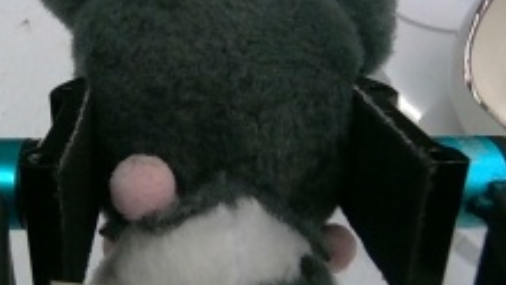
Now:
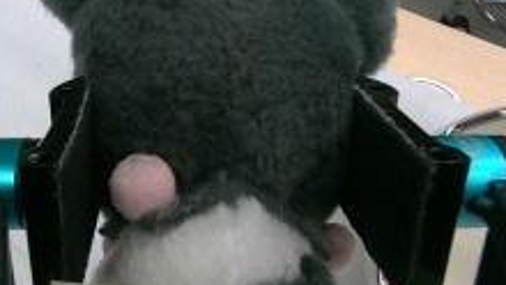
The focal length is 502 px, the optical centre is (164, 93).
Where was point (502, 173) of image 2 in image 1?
on the gripper
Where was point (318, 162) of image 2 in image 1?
on the gripper
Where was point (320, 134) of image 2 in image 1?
on the gripper
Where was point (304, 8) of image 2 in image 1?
on the gripper
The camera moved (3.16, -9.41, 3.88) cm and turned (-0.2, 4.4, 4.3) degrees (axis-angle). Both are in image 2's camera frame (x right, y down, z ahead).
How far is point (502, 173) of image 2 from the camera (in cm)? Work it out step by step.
Match in image 1: it moves with the camera, so can't triangulate
Depth ≈ 7.5 cm
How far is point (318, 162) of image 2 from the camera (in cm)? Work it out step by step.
Match in image 1: it moves with the camera, so can't triangulate
Depth ≈ 8.2 cm
